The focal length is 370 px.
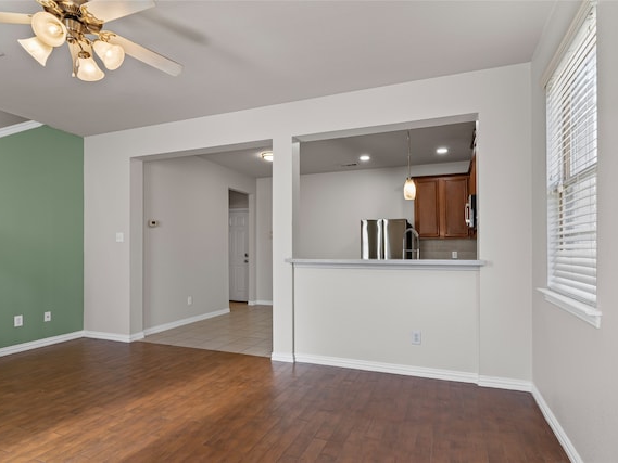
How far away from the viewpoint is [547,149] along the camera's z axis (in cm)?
241

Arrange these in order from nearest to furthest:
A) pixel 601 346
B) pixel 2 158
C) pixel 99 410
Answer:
pixel 601 346 < pixel 99 410 < pixel 2 158

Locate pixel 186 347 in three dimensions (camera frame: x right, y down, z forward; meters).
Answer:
(-1.40, 1.33, 4.27)

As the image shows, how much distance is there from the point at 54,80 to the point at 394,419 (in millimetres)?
3756

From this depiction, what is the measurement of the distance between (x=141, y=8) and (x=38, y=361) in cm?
363

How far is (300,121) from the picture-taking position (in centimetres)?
365

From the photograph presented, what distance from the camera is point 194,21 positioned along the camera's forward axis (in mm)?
2352

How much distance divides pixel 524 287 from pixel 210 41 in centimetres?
296

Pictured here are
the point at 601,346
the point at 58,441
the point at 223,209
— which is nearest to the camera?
the point at 601,346

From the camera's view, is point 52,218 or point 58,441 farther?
point 52,218

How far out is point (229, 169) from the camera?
6.73 meters

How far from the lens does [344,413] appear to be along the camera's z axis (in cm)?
252

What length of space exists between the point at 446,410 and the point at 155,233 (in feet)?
13.9

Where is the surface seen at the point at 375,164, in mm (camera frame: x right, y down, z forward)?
(1137, -1153, 6326)

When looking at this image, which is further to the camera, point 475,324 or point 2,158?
point 2,158

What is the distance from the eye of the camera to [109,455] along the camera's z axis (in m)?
2.05

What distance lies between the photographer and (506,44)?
2606mm

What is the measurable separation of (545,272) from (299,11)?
2293mm

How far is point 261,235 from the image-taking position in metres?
7.54

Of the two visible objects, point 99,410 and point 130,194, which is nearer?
point 99,410

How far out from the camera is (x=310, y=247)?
722 cm

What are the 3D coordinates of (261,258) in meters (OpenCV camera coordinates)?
(-0.96, 0.55, 7.54)

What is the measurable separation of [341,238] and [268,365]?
3.70 metres
